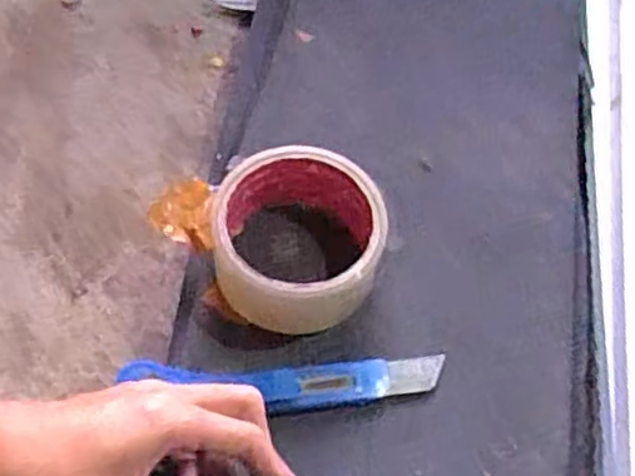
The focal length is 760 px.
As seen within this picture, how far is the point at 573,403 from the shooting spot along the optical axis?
388 millimetres

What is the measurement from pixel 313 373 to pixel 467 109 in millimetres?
206

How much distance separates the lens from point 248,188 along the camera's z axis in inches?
16.21

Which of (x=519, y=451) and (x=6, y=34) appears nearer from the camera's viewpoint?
(x=519, y=451)

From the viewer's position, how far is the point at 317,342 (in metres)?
0.399

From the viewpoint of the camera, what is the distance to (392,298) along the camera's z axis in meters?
0.417

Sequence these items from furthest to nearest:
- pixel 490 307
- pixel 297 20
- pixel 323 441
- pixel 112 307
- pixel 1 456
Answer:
pixel 297 20 → pixel 112 307 → pixel 490 307 → pixel 323 441 → pixel 1 456

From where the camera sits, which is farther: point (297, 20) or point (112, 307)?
point (297, 20)

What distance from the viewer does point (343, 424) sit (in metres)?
0.377

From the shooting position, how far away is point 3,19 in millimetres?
581

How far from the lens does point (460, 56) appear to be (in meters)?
0.501

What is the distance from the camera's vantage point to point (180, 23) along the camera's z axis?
0.600 meters

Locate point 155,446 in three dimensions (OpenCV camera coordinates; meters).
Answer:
(-0.064, 0.083, 0.300)

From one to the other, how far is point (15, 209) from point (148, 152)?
0.318 ft

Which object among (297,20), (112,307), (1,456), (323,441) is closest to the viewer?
(1,456)

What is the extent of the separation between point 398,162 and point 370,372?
0.141 metres

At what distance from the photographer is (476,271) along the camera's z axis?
1.393ft

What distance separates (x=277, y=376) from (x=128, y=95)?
0.278 m

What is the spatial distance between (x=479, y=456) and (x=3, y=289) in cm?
30.1

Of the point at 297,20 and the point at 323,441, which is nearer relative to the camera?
the point at 323,441

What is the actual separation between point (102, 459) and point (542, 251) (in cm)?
26.5

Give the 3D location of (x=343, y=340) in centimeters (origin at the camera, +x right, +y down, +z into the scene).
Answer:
(1.4, 5.4, 40.0)

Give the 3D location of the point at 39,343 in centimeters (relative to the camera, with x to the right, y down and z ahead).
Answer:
(-16.7, 6.4, 45.4)
